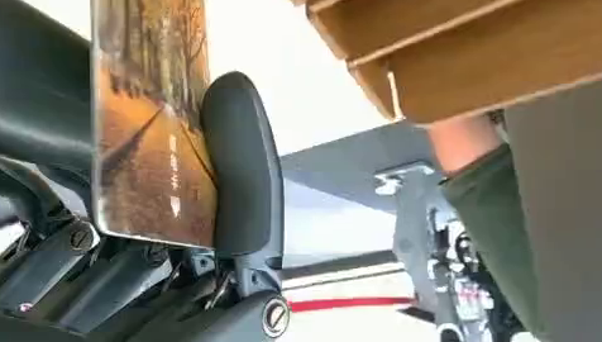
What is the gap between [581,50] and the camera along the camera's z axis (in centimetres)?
19.1

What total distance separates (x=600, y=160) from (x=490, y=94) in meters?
0.12

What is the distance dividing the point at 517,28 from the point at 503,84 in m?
0.02

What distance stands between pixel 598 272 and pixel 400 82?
145mm

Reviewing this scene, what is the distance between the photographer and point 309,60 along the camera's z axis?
0.45 meters

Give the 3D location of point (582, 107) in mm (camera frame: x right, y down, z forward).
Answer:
(138, -31, 289)

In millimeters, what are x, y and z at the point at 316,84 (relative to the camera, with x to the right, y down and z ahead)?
(12, -77, 501)

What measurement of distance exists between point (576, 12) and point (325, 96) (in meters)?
0.34

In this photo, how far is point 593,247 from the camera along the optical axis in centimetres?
27.6

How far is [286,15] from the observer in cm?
38.7

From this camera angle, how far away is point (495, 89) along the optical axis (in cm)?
20.1

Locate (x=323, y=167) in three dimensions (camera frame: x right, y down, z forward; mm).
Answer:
(119, -14, 3246)

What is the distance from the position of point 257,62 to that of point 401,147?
274.1 centimetres

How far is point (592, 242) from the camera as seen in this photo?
277mm

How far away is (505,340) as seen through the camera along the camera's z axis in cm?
189.4

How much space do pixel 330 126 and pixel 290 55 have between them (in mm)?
177

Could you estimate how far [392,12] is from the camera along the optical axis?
189mm

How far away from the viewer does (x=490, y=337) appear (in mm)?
2005
